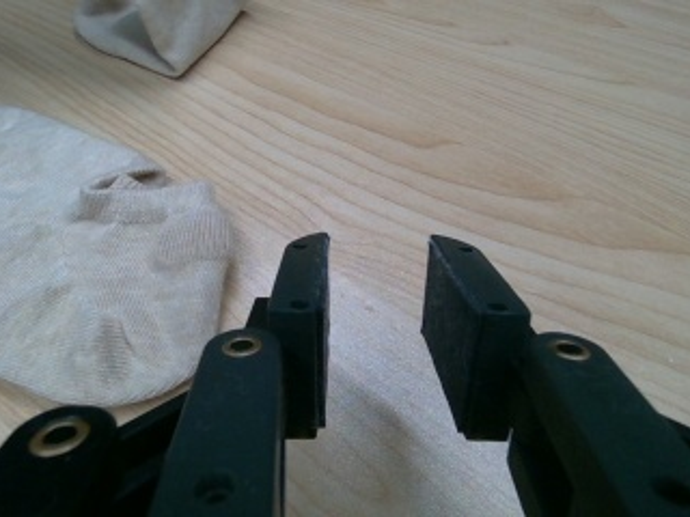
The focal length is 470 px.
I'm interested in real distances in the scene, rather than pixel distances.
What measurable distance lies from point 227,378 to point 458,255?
0.05 m

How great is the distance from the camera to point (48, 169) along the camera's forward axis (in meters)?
0.18

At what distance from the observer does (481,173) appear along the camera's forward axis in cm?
18.4

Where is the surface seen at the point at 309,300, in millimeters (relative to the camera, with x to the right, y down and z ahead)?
(-6, 7, 77)

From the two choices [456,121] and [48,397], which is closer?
[48,397]

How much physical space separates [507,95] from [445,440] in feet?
0.54

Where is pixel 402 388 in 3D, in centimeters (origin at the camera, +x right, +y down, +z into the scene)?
(1.6, 3.6, 12.8)

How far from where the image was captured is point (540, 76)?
0.23 m

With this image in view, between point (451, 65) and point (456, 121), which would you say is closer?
point (456, 121)

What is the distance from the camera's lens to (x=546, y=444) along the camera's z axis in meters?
0.07

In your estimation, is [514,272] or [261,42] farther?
[261,42]

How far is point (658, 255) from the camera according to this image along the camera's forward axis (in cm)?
16.1

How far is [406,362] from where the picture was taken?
13.3cm

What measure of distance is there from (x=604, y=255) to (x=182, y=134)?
0.548ft

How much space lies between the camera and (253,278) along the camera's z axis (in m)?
0.15

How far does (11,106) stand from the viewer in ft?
0.66

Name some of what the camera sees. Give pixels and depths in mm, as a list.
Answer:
- bunched sock [158,31]: 215 mm

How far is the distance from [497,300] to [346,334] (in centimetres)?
6.7
